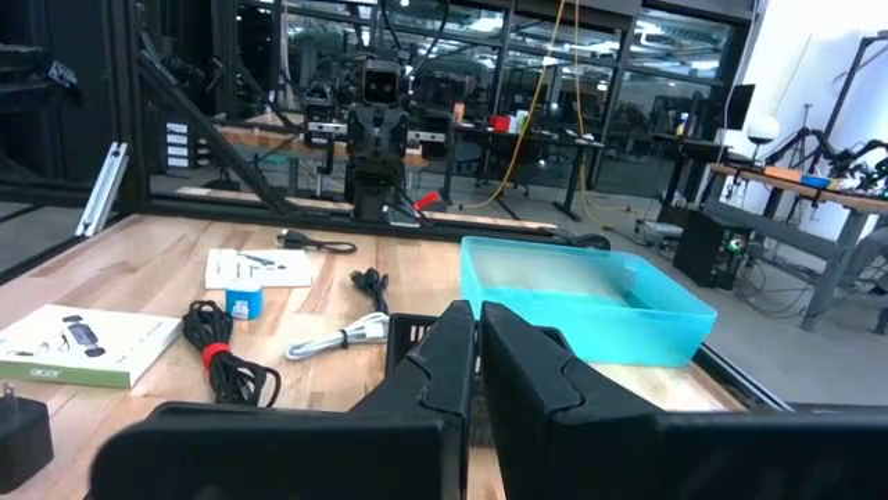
For alignment with the small black basket near (408,325), what lateral step should the arm take?
1) right 41 mm
2) left 41 mm
=> 2)
Up or down from the gripper's aim in the wrist cam: how far to the small power adapter near (25,439)?
1) up 135 mm
2) down 135 mm
=> 2)
In the direction the gripper is pointing, how far off is the small black basket near (408,325)?
1) 253 mm
2) 552 mm
=> 1)
Relative to where the hand is now, is the small power adapter near (25,439) left or right?
1) right
2) left
=> 2)
In the approach direction, what's the distance between the fingertips and the small power adapter near (25,439)?
1) 106 mm
2) 52 mm
=> 1)
